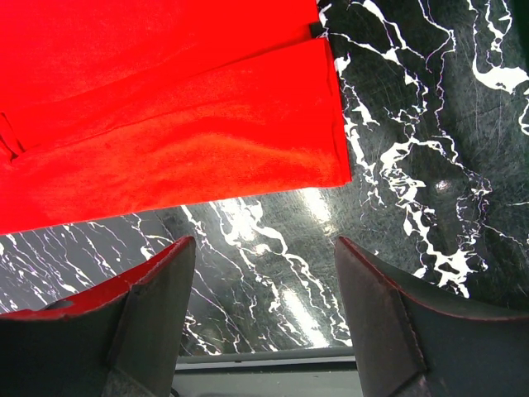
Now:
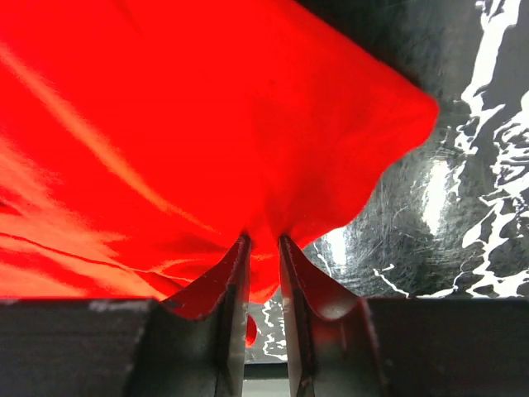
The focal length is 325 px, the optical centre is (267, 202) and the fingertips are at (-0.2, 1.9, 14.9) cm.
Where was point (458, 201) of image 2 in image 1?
[386, 207]
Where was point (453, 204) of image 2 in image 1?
[385, 209]
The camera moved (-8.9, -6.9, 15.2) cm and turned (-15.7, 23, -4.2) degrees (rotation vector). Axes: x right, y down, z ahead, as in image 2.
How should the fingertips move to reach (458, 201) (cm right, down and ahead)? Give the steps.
In image 1: (386, 207)
Lens distortion: small
Without the rotation = (386, 207) rotated by (15.7, -23, 4.2) degrees = (254, 121)
Shift in x = 254 - 458 = -204 px
Pixels from centre = 254 - 267 = -13 px
Depth = (focal length * move right - pixels from centre * move ahead) / shift = (325 * (-8.9) - (-13) * 15.2) / (-204) = (-2892.5 - (-197.6)) / (-204) = -2694.9 / (-204) = 13.2 cm
Right of the camera = (x - centre x) * depth / focal length = (458 - 267) * 13.2 / 325 = 7.8 cm
Down from the camera = (y - centre y) * depth / focal length = (201 - 202) * 13.2 / 325 = 0.0 cm
From the fingertips = (right, down, depth) - fingertips = (7.8, 0.0, 13.2) - (-0.2, 1.9, 14.9) = (8.0, -1.9, -1.7) cm
Between the fingers? no
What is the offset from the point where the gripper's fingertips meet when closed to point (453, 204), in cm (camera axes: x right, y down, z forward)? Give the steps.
In image 1: (385, 209)
Lens distortion: small
Without the rotation = (385, 209) rotated by (15.7, -23, 4.2) degrees = (253, 123)
Shift in x = 253 - 453 = -200 px
Pixels from centre = 253 - 267 = -14 px
Depth = (focal length * move right - pixels from centre * move ahead) / shift = (325 * (-8.9) - (-14) * 15.2) / (-200) = (-2892.5 - (-212.8)) / (-200) = -2679.7 / (-200) = 13.4 cm
Right of the camera = (x - centre x) * depth / focal length = (453 - 267) * 13.4 / 325 = 7.7 cm
Down from the camera = (y - centre y) * depth / focal length = (204 - 202) * 13.4 / 325 = 0.1 cm
From the fingertips = (right, down, depth) - fingertips = (7.7, 0.1, 13.4) - (-0.2, 1.9, 14.9) = (7.9, -1.8, -1.5) cm
Between the fingers? no
